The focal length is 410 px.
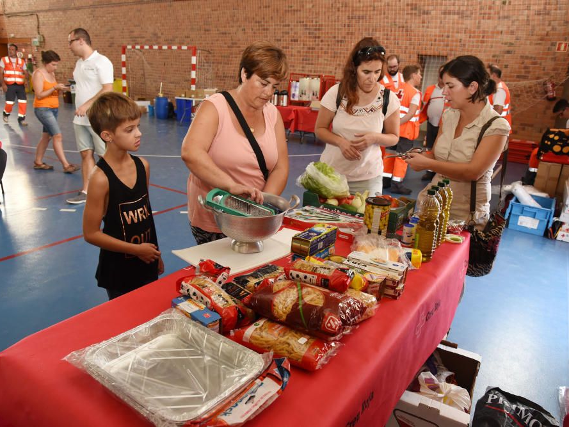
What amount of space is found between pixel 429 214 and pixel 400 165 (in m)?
4.95

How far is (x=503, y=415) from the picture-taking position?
5.68 ft

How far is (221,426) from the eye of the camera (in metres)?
0.80

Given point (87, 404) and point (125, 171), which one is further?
point (125, 171)

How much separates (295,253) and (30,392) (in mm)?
950

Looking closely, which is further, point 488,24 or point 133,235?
point 488,24

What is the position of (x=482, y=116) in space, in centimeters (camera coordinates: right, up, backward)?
(112, 55, -232)

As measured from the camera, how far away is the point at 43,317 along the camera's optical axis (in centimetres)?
282

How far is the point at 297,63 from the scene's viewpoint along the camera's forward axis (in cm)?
1215

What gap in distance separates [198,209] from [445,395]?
1453 millimetres

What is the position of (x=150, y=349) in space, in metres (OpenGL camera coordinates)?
(-0.35, -0.35, -1.07)

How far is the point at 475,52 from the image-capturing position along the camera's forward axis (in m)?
9.32

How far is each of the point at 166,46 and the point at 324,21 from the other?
5.52 m

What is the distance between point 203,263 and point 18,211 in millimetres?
4400

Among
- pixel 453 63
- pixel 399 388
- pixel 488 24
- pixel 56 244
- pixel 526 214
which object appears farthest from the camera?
pixel 488 24

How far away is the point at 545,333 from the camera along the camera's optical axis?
298 centimetres

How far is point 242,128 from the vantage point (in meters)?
2.00

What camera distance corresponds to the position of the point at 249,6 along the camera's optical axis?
12.5 m

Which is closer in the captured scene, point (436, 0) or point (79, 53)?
point (79, 53)

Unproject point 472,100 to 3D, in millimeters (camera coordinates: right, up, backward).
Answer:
(1062, 636, -2306)

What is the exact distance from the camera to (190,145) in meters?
1.90

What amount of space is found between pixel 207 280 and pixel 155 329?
8.0 inches

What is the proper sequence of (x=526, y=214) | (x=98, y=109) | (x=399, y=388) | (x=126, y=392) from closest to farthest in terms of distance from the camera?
(x=126, y=392) < (x=399, y=388) < (x=98, y=109) < (x=526, y=214)
